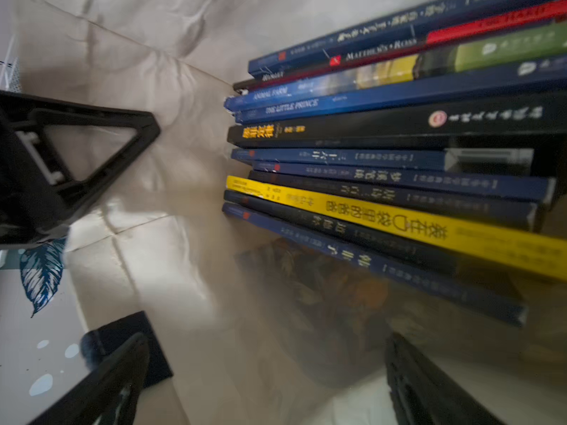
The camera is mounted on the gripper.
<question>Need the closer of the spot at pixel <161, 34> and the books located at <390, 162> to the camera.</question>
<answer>the books located at <390, 162></answer>
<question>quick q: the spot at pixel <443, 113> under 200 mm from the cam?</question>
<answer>yes</answer>
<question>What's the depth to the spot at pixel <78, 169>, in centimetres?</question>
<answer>12.6 cm</answer>
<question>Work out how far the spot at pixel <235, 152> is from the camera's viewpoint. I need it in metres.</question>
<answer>0.197 m</answer>
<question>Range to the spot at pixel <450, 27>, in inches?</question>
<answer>4.6 in</answer>
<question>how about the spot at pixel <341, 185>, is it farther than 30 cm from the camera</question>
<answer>no</answer>
